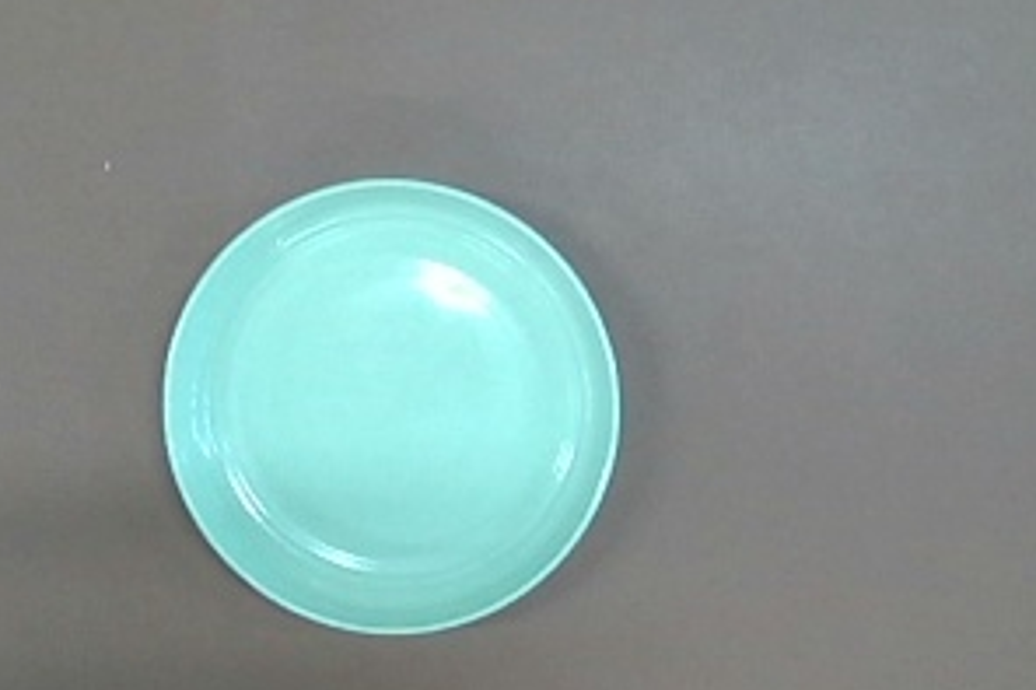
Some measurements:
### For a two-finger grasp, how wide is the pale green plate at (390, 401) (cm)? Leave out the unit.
19.8

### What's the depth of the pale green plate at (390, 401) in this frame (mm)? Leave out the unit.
611

